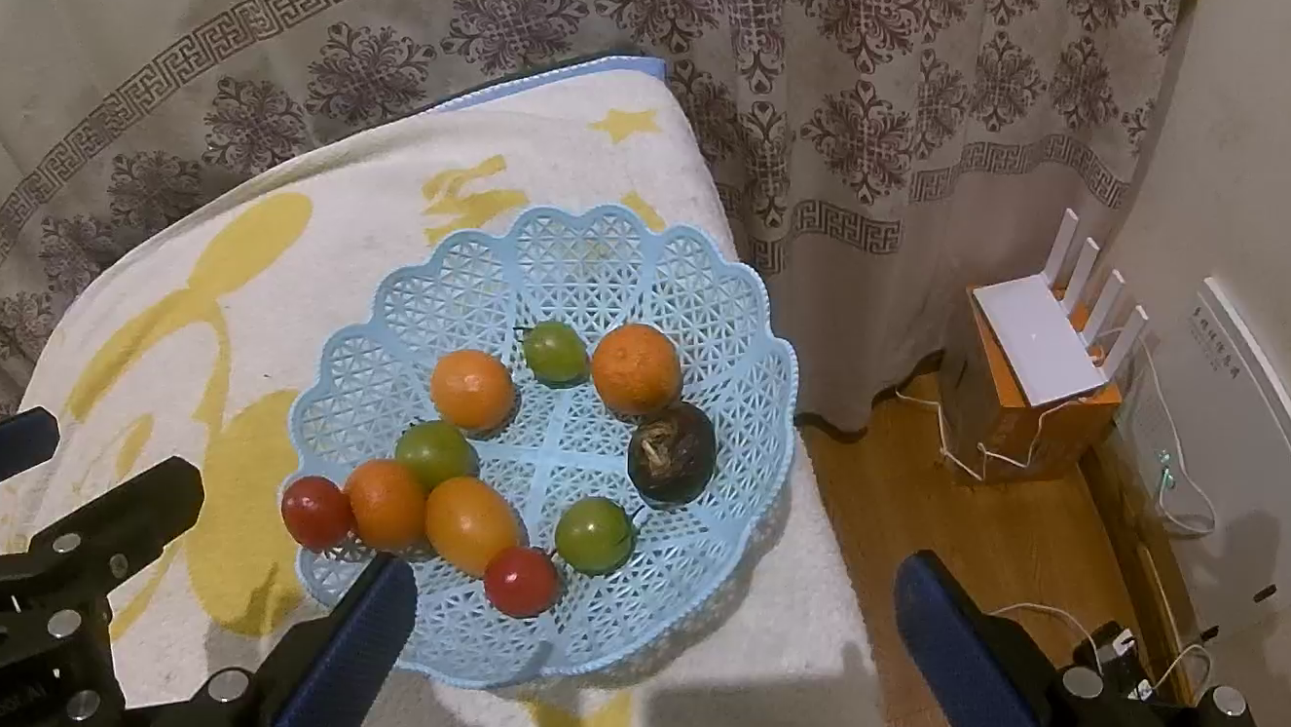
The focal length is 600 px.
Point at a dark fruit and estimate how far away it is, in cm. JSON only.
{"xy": [669, 444], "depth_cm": 22.2}
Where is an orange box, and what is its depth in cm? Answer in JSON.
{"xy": [983, 401], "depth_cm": 81.5}
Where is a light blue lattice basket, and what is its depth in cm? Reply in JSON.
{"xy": [599, 269], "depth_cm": 28.5}
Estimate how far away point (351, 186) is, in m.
0.442
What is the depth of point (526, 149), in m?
0.394
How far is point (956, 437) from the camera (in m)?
0.937
